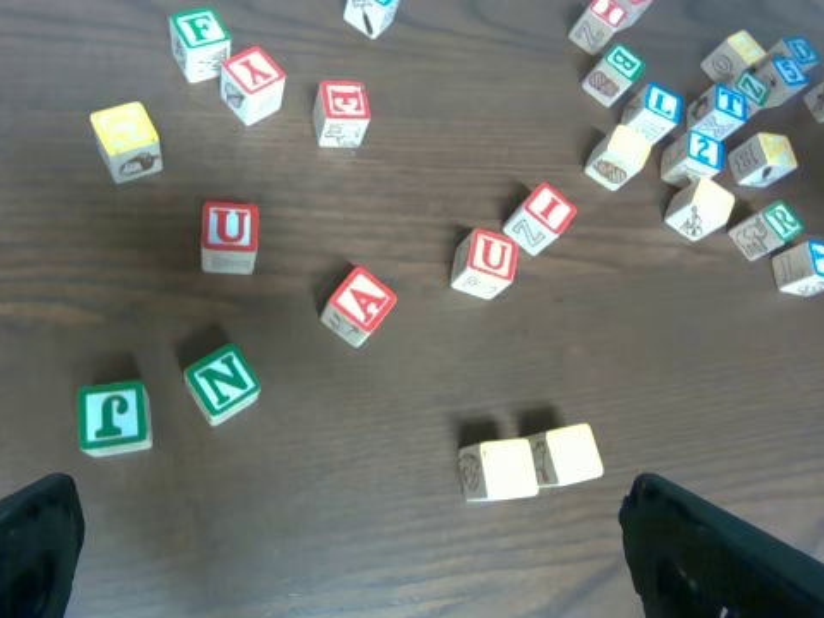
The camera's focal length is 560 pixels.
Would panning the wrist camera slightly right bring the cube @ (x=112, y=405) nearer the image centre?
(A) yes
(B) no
(B) no
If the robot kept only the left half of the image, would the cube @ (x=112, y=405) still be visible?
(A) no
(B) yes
(B) yes
